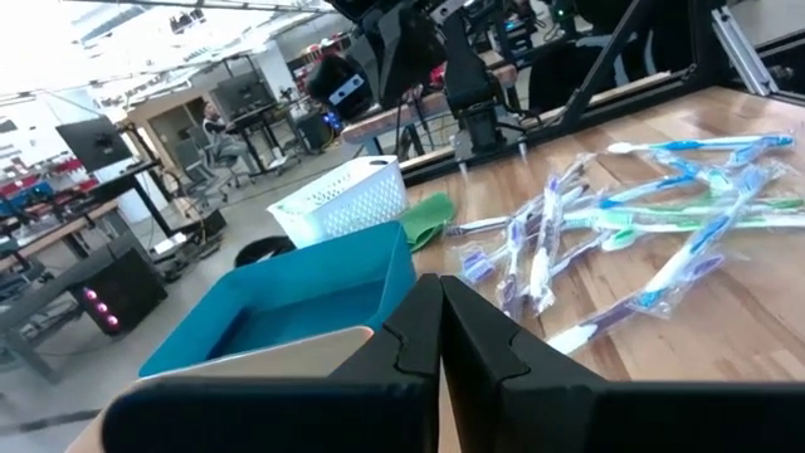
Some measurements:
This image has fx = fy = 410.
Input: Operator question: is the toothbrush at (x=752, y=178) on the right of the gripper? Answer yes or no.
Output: yes
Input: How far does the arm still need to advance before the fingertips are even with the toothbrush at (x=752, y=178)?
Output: Looks like 254 millimeters.
